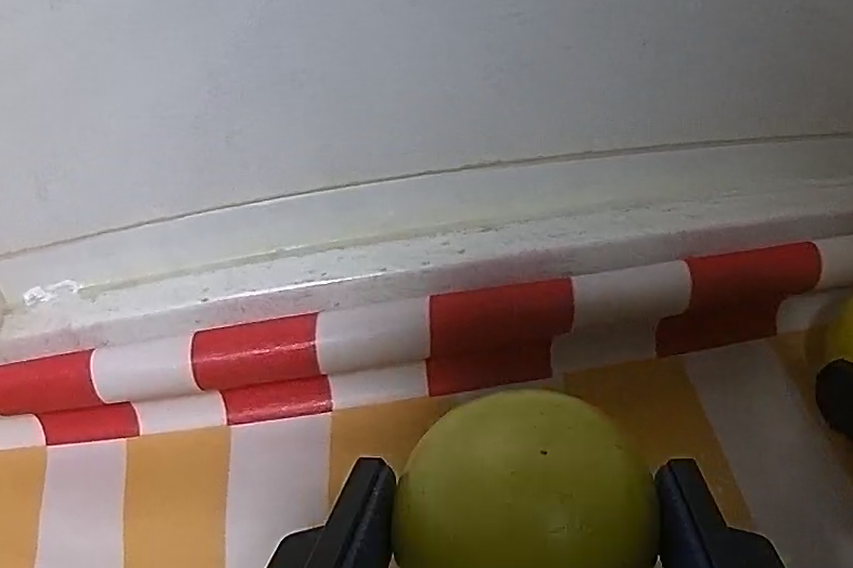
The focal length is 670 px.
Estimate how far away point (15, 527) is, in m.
0.156
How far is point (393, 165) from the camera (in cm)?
16.9
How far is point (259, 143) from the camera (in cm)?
15.5
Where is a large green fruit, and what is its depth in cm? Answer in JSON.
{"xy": [522, 504], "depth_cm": 9.4}
